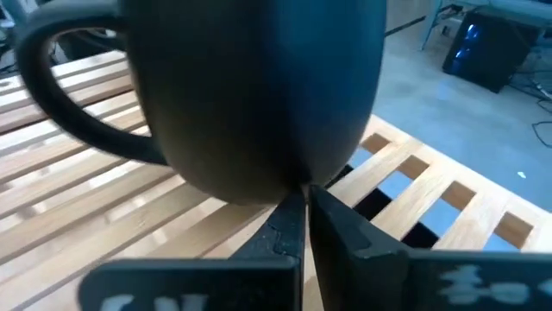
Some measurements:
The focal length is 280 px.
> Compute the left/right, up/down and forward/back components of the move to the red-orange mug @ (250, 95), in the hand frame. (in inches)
left: 0.7 inches; up: 1.7 inches; back: 0.5 inches
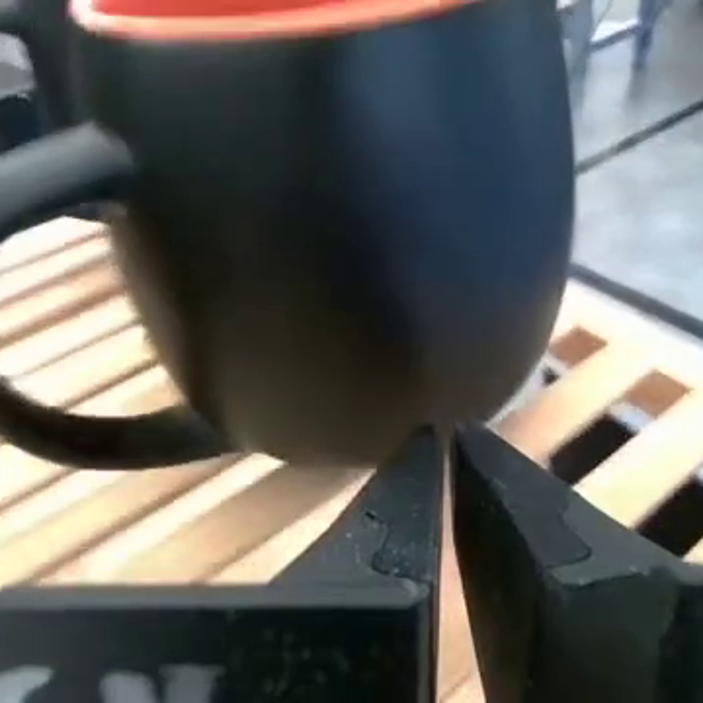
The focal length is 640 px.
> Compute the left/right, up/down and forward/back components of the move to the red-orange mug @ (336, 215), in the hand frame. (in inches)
left: 0.7 inches; up: 1.6 inches; forward: 0.0 inches
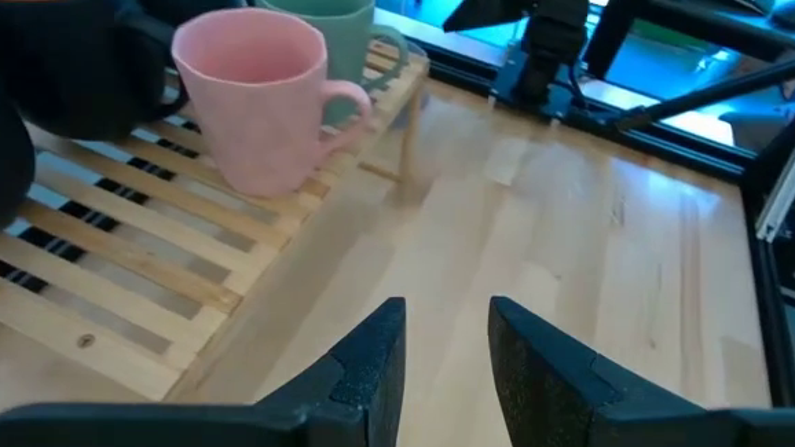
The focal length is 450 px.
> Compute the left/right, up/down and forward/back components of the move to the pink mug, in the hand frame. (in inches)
left: 3.6 inches; up: 1.6 inches; forward: 6.4 inches
